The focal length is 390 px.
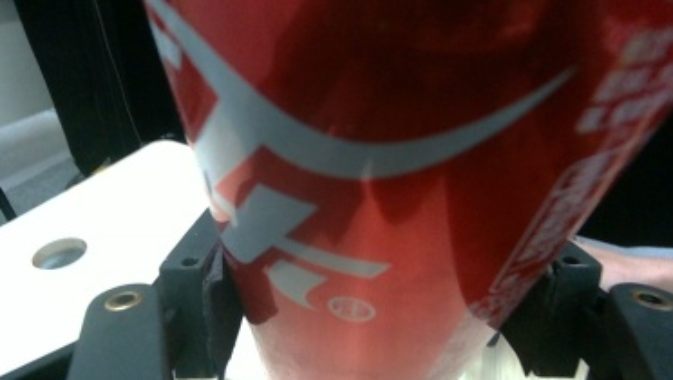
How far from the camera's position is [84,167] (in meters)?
1.424

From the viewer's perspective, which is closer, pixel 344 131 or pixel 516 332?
pixel 344 131

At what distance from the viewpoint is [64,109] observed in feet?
4.161

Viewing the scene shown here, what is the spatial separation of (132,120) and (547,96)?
1729 mm

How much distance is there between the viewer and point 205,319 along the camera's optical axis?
0.072m

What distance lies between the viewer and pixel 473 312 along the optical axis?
61mm

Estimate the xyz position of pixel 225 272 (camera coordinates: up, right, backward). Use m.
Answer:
(-0.016, -0.022, -0.077)

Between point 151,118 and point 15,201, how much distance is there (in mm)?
617

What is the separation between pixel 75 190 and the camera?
1.564 ft

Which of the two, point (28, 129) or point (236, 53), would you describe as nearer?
point (236, 53)

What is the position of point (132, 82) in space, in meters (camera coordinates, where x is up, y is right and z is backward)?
(0.407, -0.769, -1.459)

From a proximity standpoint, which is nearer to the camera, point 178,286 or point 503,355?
point 178,286

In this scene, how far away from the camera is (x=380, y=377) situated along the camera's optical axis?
72 millimetres

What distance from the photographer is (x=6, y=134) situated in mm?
1471

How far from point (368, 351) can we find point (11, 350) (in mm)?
368

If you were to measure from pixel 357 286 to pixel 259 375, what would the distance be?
0.296 metres

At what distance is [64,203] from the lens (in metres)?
0.455
